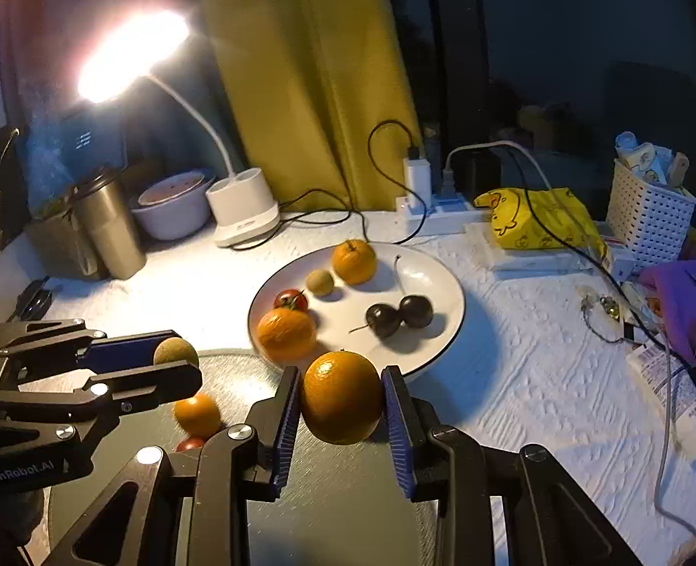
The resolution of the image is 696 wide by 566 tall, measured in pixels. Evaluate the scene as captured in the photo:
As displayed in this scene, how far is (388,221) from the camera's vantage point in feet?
1.338

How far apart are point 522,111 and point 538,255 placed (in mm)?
283

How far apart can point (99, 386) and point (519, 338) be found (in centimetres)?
27.3

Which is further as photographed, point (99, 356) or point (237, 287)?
point (237, 287)

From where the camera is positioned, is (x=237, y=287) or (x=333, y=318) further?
(x=237, y=287)

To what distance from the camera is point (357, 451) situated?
0.170 metres

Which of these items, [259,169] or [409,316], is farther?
[259,169]

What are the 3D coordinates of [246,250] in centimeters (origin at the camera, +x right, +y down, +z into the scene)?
(-13.5, -4.3, 39.3)

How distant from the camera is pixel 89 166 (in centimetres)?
39.1

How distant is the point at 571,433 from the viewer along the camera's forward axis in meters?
0.148

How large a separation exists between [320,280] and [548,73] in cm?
45.3

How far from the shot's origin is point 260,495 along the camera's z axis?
6.1cm

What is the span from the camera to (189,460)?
65 mm

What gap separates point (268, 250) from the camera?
38.4 centimetres

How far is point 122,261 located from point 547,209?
541 millimetres

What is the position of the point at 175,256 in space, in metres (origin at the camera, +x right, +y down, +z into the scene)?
(-0.256, -0.042, 0.406)

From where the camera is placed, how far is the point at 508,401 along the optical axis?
18.1cm

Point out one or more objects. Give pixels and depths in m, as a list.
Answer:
- small yellow fruit (320, 282): 0.277 m
- yellow bag (544, 214): 0.257 m
- cherry tomato (291, 299): 0.246 m
- lit desk lamp (245, 211): 0.426 m
- metal tumbler (108, 226): 0.320 m
- bowl (173, 211): 0.390 m
